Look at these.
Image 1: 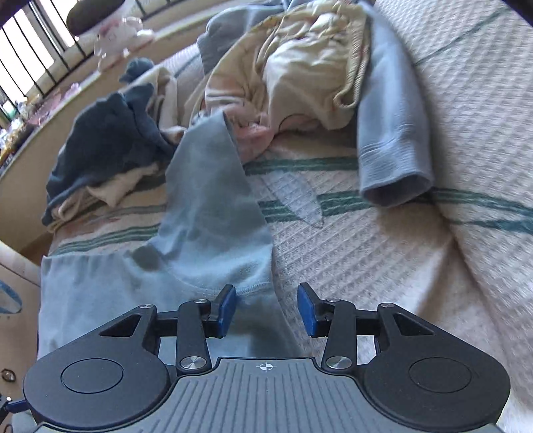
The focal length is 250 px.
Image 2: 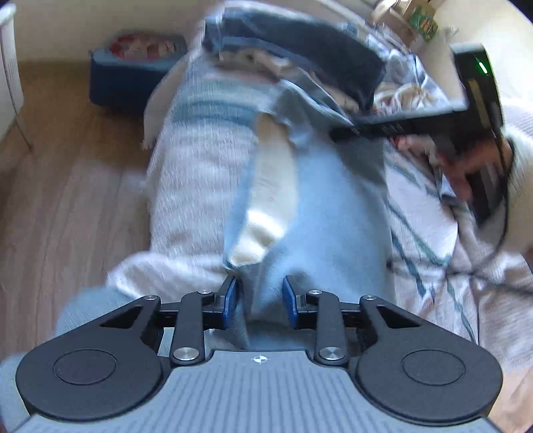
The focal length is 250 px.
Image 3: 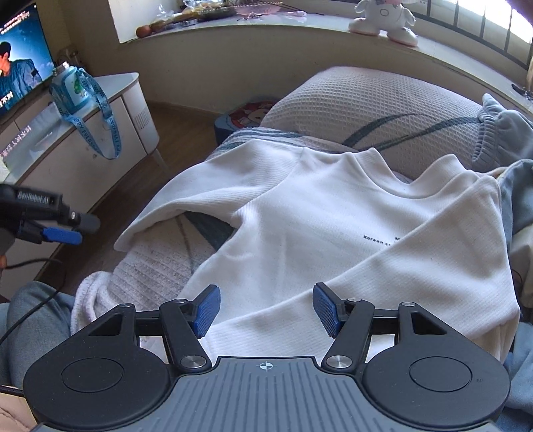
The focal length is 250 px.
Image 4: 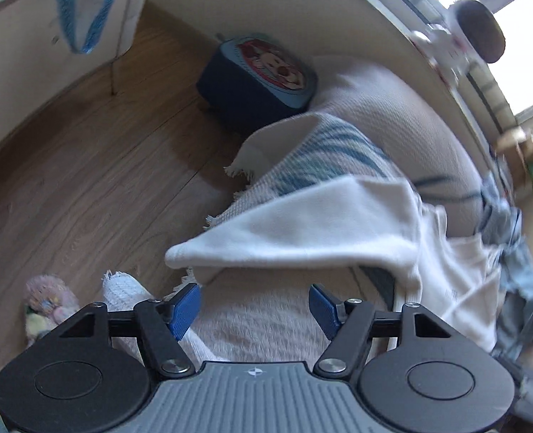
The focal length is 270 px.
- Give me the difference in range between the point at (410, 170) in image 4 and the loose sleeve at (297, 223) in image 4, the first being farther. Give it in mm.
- It's 165 mm farther away.
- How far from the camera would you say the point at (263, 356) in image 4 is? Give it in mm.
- I'd estimate 194 mm.
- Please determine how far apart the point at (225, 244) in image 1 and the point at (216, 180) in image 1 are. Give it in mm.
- Around 60 mm.
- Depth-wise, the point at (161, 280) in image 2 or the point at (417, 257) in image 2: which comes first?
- Should be the point at (161, 280) in image 2.
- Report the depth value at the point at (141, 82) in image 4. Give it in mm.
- That's 652 mm.
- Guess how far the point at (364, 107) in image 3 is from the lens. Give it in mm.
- Roughly 353 mm.
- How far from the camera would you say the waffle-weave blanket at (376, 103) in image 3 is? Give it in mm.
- The waffle-weave blanket at (376, 103) in image 3 sits about 348 mm away.
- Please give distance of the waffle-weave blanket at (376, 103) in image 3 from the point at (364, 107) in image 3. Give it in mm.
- Approximately 24 mm.
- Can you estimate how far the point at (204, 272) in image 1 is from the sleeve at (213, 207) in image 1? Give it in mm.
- I get 61 mm.
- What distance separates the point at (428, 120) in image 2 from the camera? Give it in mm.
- It's roughly 160 mm from the lens.
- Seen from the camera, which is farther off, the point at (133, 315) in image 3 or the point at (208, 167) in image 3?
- I think the point at (208, 167) in image 3.
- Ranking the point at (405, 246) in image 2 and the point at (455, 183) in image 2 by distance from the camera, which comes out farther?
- That's the point at (405, 246) in image 2.
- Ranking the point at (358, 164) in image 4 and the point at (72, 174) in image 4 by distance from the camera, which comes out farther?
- the point at (72, 174) in image 4
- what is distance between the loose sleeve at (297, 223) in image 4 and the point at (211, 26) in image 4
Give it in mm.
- I get 822 mm.
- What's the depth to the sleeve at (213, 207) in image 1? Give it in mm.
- Close to 223 mm.
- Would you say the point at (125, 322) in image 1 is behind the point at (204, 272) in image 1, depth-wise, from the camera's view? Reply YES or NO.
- NO
